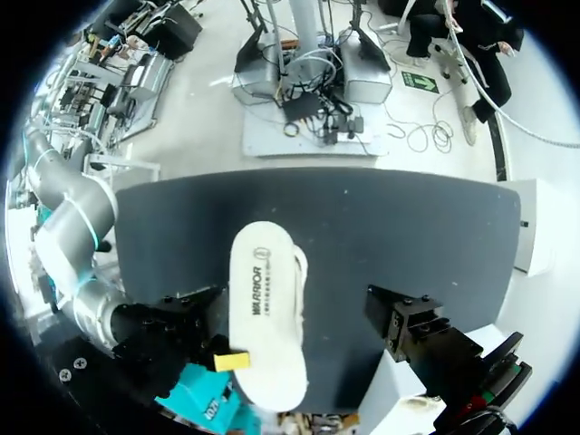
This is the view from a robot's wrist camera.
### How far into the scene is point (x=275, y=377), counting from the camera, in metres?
Somewhere near 0.168 metres.

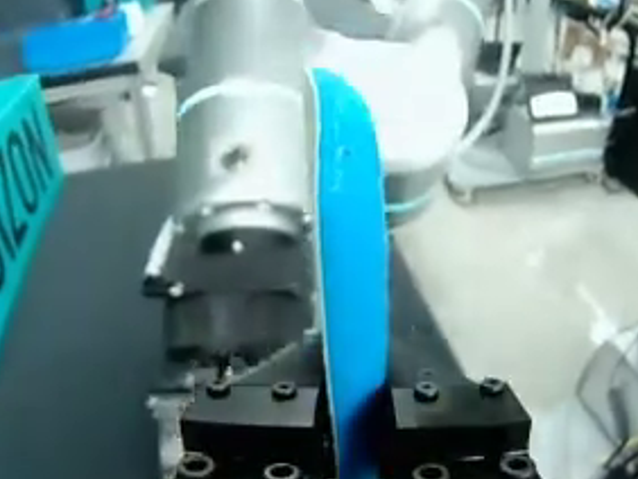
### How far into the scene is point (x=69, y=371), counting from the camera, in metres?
Somewhere near 0.358 metres.

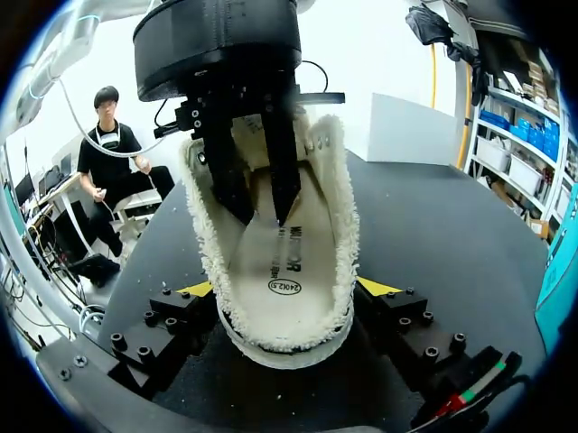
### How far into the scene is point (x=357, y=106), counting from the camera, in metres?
Somewhere near 0.333 metres.

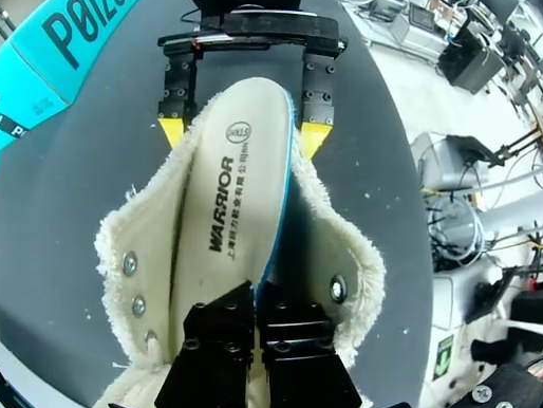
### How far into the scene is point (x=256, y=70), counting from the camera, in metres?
Somewhere near 0.199 metres.

